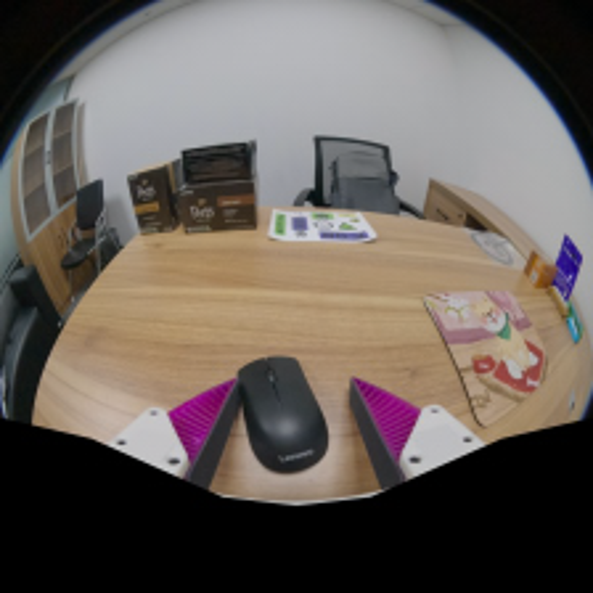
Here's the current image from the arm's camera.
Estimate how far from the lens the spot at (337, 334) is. Estimated at 9.7 inches.
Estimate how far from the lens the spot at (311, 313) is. Estimated at 10.6 inches.
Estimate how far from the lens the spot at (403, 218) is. Estimated at 19.9 inches.
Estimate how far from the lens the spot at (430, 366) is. Estimated at 8.4 inches.
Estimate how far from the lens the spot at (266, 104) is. Estimated at 42.8 inches.
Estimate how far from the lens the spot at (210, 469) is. Estimated at 3.0 inches.
